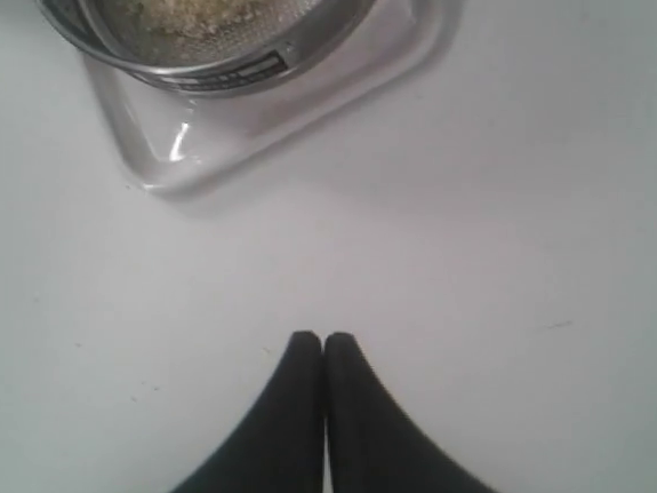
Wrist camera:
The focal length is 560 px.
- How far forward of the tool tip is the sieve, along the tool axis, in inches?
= 7.2
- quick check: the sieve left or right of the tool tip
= left
